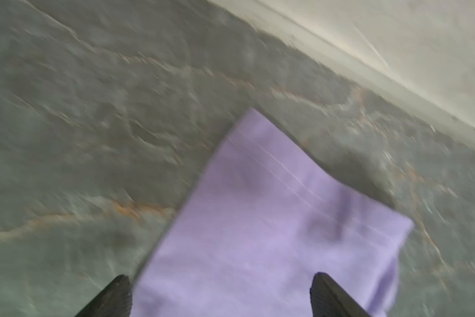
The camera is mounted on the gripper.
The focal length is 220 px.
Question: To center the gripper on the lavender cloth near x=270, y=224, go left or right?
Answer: right

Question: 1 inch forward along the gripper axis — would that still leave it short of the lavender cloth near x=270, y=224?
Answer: yes

